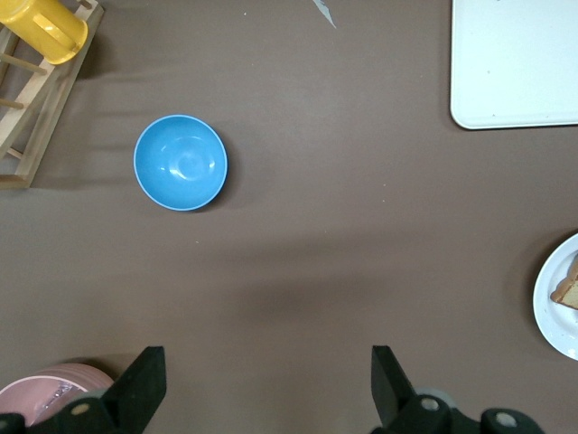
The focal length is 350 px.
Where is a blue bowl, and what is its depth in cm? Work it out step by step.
Pixel: (179, 153)
Edges: (180, 115), (180, 210)
Size in pixels = 210 - 115 = 95 px
Real size: about 13.6 cm
Depth = focal length * real size / size in pixels = 350 * 13.6 / 95 = 50.1 cm
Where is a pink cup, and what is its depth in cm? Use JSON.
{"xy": [39, 395], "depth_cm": 56.2}
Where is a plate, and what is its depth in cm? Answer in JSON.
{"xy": [556, 320], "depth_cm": 54.9}
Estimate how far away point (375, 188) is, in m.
0.539
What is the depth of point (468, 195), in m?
0.536
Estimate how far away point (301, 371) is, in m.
0.584
